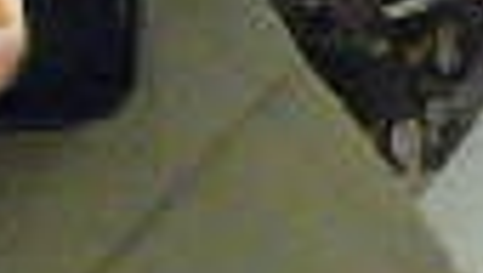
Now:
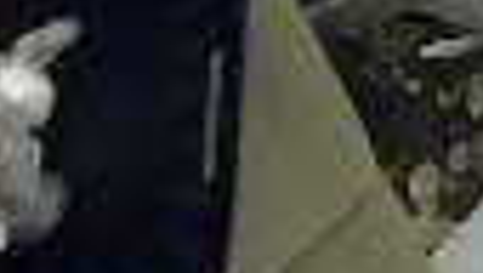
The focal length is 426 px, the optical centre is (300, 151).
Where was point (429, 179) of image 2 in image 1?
[409, 134]
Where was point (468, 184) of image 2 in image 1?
[449, 135]
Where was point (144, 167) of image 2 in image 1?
[82, 50]
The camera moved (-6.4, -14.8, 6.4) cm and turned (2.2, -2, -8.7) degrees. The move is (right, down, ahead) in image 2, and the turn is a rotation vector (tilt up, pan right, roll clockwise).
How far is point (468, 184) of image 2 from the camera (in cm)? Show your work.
Same point in image 1: (449, 135)
Lens distortion: too large to triangulate
Estimated depth ~ 528.9 cm
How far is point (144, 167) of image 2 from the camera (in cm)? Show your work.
Same point in image 1: (82, 50)
Lens distortion: too large to triangulate
Estimated depth ~ 39.5 cm
